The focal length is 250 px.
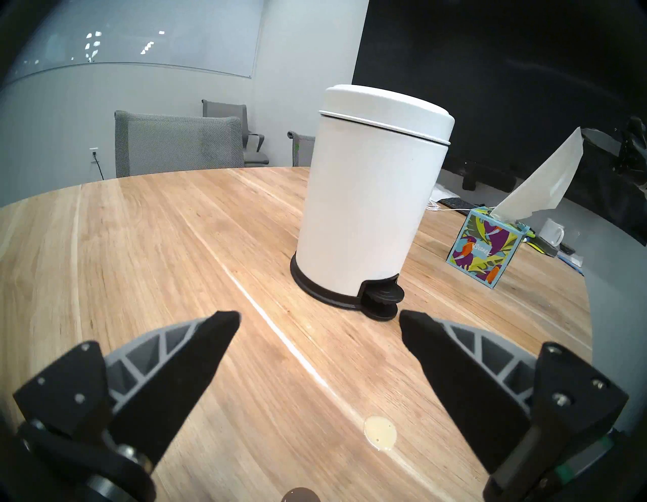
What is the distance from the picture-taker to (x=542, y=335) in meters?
0.366

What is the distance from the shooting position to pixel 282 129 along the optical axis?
6.994ft

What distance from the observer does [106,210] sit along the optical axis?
0.445m

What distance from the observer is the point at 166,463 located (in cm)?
14.7

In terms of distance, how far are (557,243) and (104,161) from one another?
9.880 feet

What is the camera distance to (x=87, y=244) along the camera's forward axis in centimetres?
34.2

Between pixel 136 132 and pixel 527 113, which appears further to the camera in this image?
pixel 527 113

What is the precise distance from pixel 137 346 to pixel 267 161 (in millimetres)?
2422

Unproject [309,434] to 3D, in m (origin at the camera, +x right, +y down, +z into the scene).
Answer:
(-0.010, 0.159, 0.194)

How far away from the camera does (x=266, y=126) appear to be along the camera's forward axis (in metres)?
2.285

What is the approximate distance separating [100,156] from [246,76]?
1.536 m

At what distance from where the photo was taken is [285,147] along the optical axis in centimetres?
214.8

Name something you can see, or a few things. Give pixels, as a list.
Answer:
- spill [299,494]

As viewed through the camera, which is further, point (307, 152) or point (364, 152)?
point (307, 152)

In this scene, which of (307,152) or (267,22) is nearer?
(307,152)

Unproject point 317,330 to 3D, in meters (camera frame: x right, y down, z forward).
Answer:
(-0.005, 0.100, 0.300)

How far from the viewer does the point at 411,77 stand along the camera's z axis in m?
1.147

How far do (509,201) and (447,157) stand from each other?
2.643ft
